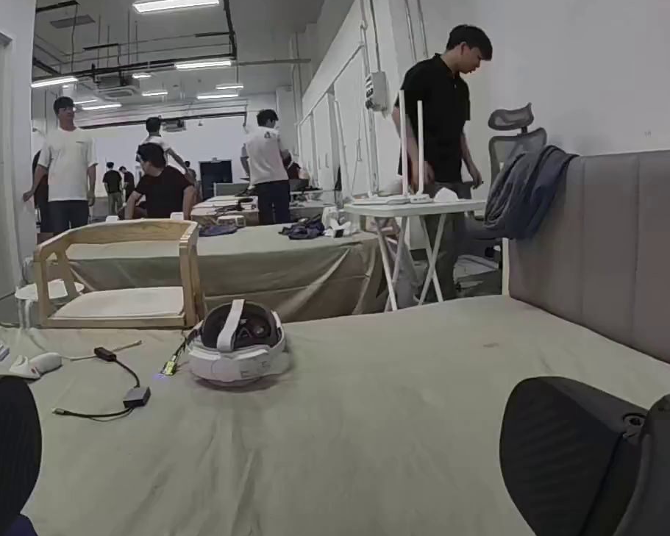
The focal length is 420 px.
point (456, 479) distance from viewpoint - 47.4 cm
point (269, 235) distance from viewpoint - 257.7 cm
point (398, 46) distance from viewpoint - 354.2 cm
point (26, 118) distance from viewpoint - 298.0 cm
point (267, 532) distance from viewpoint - 40.0 cm
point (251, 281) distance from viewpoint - 209.9 cm
